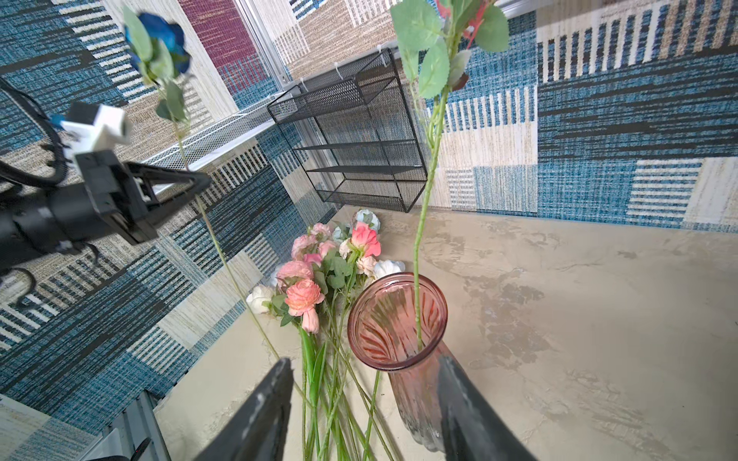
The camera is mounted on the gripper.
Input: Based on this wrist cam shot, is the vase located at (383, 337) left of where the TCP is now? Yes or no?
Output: no
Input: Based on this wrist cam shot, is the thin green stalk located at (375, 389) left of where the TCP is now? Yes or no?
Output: no
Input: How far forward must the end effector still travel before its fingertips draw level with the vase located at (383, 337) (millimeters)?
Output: It's 138 millimeters.
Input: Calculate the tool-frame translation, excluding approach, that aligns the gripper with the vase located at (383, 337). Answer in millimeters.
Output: Move the gripper 22 millimeters right and 136 millimeters down.
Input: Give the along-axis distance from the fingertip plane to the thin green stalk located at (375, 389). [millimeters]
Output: 198 millimeters along the approach axis.
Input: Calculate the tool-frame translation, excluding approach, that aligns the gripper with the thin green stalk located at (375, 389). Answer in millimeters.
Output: It's 20 millimeters right and 313 millimeters down.
